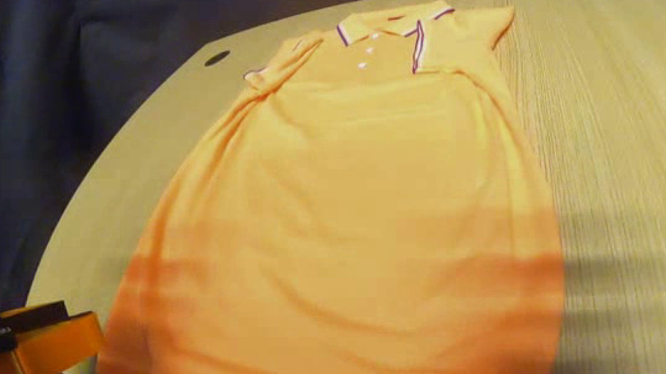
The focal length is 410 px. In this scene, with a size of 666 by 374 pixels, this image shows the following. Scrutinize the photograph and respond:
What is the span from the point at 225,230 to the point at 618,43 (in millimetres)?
449

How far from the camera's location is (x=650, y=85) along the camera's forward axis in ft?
0.88

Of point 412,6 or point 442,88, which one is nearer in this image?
point 442,88

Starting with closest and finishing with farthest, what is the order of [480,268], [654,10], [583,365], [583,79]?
[583,365] → [480,268] → [583,79] → [654,10]

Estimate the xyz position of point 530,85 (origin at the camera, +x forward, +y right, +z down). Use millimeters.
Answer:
(318, 169, -110)

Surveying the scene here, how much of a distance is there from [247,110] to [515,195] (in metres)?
0.32

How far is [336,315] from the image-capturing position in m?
0.22

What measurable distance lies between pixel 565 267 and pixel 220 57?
0.73m

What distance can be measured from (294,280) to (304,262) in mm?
16

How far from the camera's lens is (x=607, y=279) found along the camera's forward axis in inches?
6.69

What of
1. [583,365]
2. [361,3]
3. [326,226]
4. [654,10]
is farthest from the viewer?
[361,3]

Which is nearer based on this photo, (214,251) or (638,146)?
(638,146)

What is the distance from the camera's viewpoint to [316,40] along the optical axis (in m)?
0.55

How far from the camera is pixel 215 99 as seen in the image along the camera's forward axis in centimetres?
54.5

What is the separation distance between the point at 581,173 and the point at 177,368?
0.33 m

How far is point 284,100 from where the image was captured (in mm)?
435

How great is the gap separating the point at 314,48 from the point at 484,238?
1.382 feet

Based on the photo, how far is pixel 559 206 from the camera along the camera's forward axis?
8.49 inches

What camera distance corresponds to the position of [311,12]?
0.73m

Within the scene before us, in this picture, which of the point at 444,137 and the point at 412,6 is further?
the point at 412,6

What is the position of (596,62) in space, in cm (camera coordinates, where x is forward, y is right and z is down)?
(31.9, 24.5, -15.5)

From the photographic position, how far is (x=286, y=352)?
0.22 meters

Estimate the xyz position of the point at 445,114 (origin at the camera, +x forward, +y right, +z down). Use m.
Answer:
(0.318, 0.089, -0.070)
